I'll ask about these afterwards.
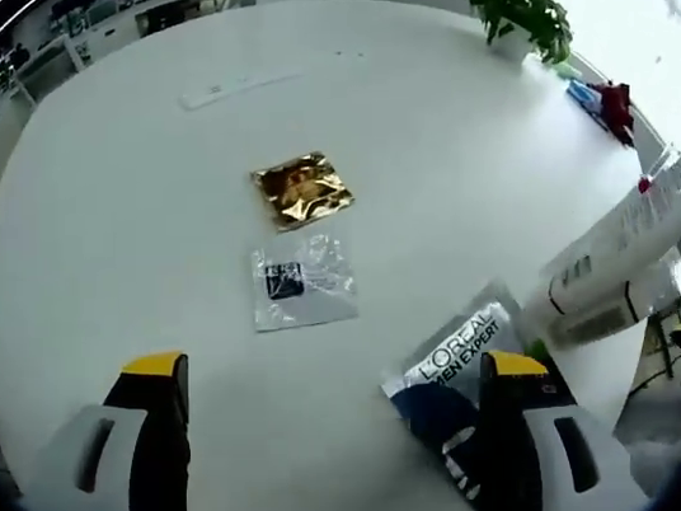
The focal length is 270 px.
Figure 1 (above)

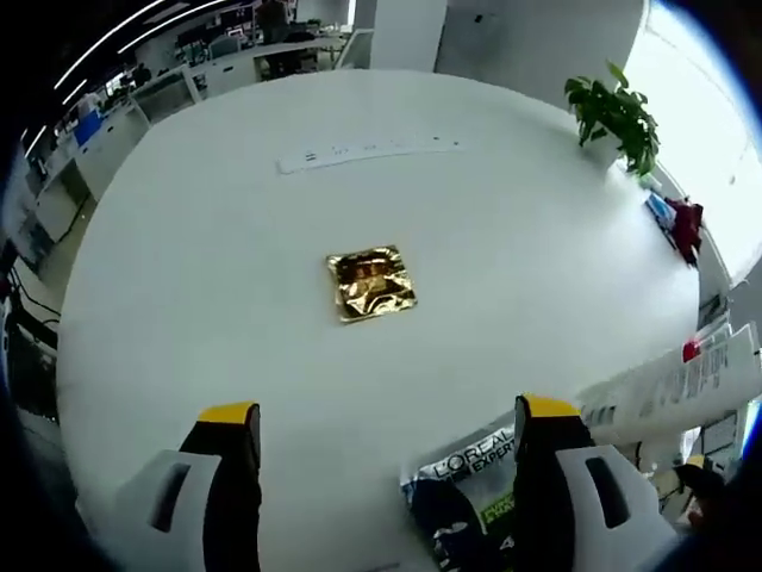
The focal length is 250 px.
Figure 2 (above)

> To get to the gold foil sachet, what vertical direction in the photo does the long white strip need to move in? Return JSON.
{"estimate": "down"}
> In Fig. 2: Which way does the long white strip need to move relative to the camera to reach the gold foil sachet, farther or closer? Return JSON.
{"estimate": "closer"}
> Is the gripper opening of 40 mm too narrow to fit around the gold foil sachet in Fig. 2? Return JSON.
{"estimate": true}
